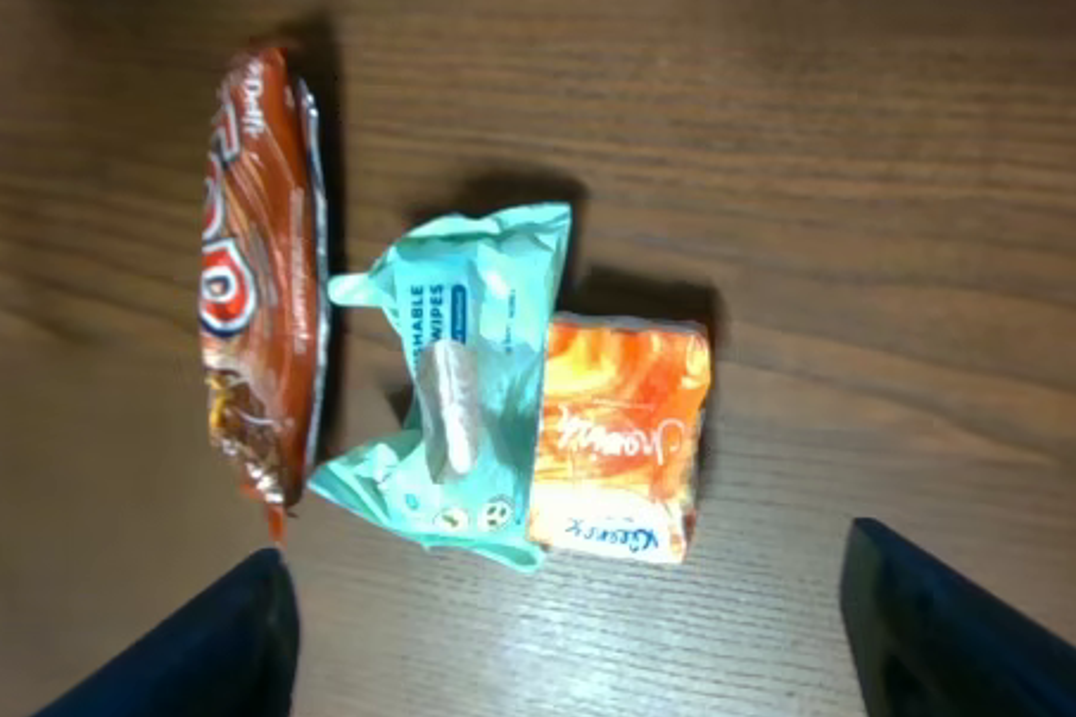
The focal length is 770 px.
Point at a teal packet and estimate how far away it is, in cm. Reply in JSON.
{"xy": [461, 286], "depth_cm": 23.7}
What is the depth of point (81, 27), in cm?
30.7
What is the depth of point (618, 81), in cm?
25.7
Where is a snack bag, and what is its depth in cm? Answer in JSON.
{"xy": [630, 366], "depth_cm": 23.3}
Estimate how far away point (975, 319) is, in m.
0.237
